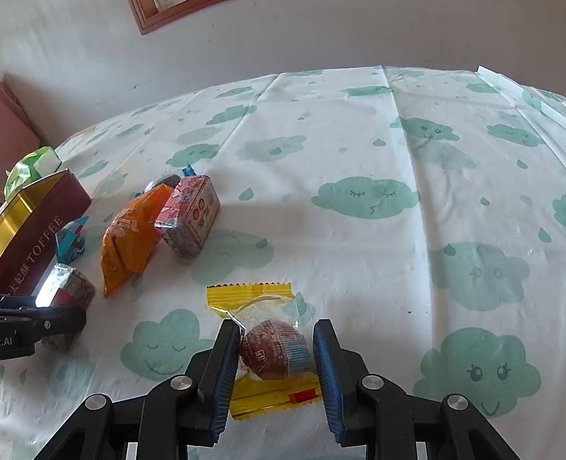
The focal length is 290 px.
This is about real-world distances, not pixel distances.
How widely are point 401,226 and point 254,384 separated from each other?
0.121 meters

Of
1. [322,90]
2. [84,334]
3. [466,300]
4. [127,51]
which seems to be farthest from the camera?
[127,51]

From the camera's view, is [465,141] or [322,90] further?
[322,90]

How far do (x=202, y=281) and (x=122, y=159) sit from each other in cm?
29.2

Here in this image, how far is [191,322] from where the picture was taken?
0.148 meters

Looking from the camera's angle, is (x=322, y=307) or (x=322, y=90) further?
(x=322, y=90)

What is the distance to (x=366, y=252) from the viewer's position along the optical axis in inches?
6.15

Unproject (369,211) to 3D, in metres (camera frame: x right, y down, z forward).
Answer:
(0.055, -0.013, 0.178)

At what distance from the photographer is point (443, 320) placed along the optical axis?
0.385ft

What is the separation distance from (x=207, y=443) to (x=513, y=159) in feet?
0.937

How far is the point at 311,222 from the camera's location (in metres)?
0.183

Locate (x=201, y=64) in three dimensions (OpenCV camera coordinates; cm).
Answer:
(-35.5, -74.9, 110.5)

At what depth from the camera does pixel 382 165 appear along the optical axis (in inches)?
8.31

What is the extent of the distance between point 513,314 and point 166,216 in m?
0.206

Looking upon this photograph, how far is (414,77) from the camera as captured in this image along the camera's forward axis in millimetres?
358

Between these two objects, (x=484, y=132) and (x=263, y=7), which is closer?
(x=484, y=132)

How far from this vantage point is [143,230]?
0.587 ft

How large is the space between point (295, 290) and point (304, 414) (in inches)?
2.54

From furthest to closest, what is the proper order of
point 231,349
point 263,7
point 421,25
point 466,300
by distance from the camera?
point 263,7, point 421,25, point 466,300, point 231,349

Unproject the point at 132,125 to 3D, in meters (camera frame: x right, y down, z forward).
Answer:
(-0.289, -0.208, 0.482)

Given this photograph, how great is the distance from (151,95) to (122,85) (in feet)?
0.715

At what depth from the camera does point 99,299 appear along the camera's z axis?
17.6 cm

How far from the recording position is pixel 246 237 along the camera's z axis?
186 mm
